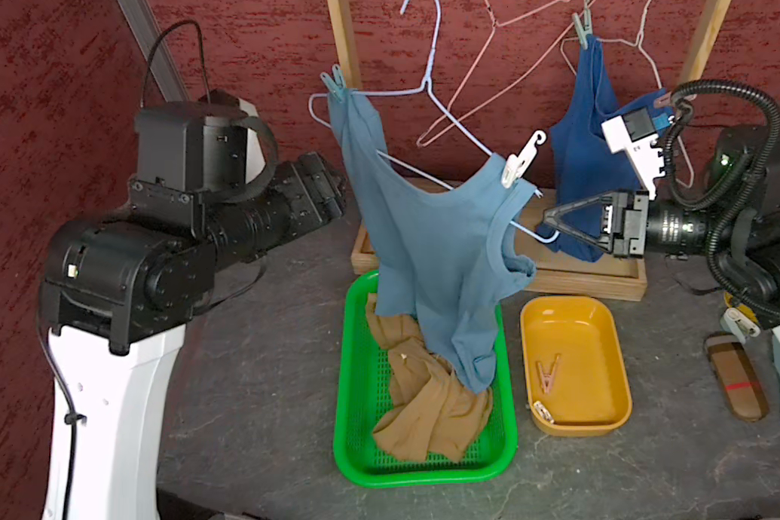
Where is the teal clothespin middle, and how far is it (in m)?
(585, 32), 0.866 m
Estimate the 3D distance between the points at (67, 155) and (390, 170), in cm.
47.9
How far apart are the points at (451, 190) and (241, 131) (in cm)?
29.9
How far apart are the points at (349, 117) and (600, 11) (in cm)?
50.3
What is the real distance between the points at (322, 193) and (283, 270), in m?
0.629
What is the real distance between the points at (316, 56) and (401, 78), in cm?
15.7
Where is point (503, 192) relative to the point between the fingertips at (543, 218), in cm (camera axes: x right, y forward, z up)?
-4.1, 2.3, 3.0
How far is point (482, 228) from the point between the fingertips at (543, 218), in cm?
8.7
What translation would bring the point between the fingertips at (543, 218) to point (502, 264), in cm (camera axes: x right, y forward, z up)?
-3.6, 10.4, -5.3
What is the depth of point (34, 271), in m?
0.719
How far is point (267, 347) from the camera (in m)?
0.993
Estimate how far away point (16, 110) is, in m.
0.688
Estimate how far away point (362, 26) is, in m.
0.948
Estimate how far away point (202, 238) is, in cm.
37.5
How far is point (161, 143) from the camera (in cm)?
35.7
